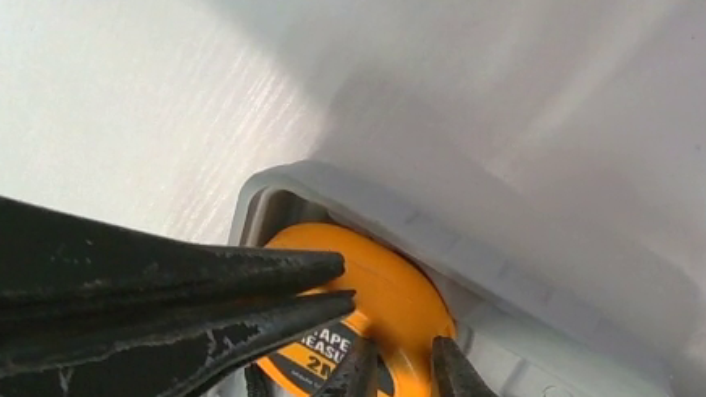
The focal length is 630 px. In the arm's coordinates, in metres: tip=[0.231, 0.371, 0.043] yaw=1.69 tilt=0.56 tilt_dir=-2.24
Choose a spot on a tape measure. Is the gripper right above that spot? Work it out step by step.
Tape measure: pixel (400, 310)
Going straight down, the gripper lands at: (403, 348)
Gap right in the picture ≈ -0.002 m
Gap up in the picture ≈ 0.008 m
Picture right, in the arm's axes = (cos(yaw), sin(yaw)) = (cos(1.69), sin(1.69)) = (-0.119, 0.993)
Picture up, in the arm's axes = (-sin(yaw), cos(yaw)) = (-0.993, -0.119)
Move = gap right * picture right + gap up * picture up = -0.002 * (-0.119, 0.993) + 0.008 * (-0.993, -0.119) = (-0.008, -0.003) m
New position = tip + move = (0.231, 0.371) + (-0.008, -0.003) = (0.223, 0.368) m
Length of the move = sqrt((-0.008)^2 + (-0.003)^2) = 0.009 m
Lined up (within 0.02 m)? 0.009 < 0.02, so yes
